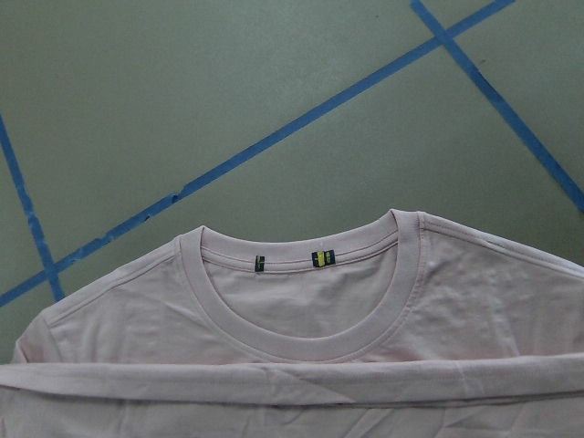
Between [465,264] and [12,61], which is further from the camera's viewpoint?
[12,61]

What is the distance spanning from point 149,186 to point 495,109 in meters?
0.294

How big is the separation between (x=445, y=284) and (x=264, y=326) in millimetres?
138

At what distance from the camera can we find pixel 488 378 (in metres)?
0.281

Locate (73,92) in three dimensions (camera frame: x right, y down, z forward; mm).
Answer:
(-216, -123, 415)

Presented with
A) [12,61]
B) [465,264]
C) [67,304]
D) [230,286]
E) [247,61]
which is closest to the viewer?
[465,264]

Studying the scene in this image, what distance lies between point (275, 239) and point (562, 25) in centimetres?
29.2

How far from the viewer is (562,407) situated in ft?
0.897

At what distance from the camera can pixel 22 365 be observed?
0.345 metres

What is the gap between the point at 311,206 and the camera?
1.113ft

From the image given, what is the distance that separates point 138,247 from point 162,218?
0.032 meters

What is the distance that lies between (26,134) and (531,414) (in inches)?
19.13

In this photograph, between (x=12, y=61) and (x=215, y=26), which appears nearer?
(x=215, y=26)

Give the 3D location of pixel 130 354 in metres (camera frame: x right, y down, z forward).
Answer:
(-0.128, 0.108, 0.332)

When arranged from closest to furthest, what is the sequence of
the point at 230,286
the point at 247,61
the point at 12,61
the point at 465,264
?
the point at 465,264, the point at 230,286, the point at 247,61, the point at 12,61

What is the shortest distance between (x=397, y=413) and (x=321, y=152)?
0.204m

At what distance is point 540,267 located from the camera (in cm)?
29.6

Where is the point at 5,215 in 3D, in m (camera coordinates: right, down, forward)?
(-0.266, -0.002, 0.389)

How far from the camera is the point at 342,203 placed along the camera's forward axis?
33.6 centimetres

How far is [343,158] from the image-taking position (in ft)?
1.134

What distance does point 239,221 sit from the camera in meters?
0.345

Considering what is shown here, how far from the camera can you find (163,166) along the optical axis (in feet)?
1.218

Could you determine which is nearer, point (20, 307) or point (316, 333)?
point (316, 333)
